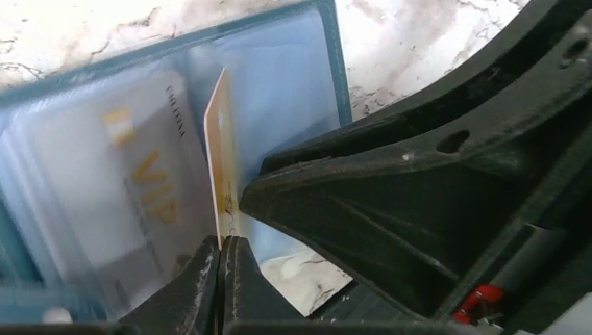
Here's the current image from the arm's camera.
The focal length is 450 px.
Operator: Work out how far the spot at pixel (538, 66) is from the spot at pixel (561, 131). In centimeters, please.
Robot: 1.8
Operator: How far from the camera would you say the spot at pixel (531, 24) is in centimeters?
Robot: 14.4
Operator: how far is the spot at pixel (392, 147) from the spot at pixel (531, 24) in real life
In centimeters, please.
Robot: 5.4
Operator: Tell me how far into the scene the spot at pixel (422, 288) sits, measured from the camera. In centimeters, please.
Robot: 16.0
Operator: How far do you reckon the spot at pixel (80, 31) is from the spot at pixel (422, 288) in centimeters?
Robot: 14.3
Operator: Checking: how far is the spot at pixel (392, 147) from my camera right now in centimeters?
Robot: 14.5
